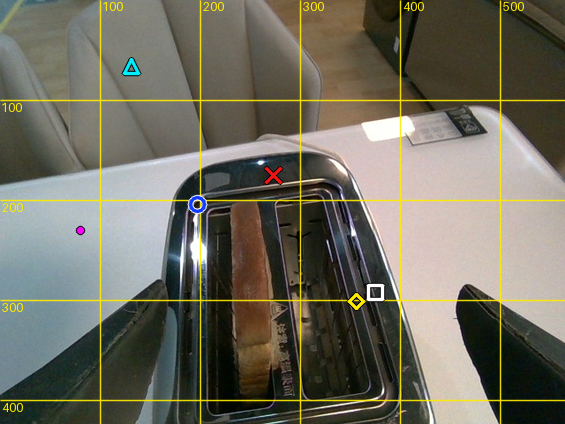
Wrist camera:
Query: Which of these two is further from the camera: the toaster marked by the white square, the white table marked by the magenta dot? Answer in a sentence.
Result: That's the white table.
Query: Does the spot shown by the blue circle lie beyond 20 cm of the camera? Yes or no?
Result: yes
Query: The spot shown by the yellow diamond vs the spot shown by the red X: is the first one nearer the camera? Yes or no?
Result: yes
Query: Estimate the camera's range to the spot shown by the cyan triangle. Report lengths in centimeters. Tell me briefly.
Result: Somewhere near 67.5 cm.
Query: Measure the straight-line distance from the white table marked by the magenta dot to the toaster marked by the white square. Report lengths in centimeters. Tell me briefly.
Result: Best guess: 47.0 cm.
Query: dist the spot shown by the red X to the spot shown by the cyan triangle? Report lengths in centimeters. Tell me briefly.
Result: Straight line: 54.5 cm.
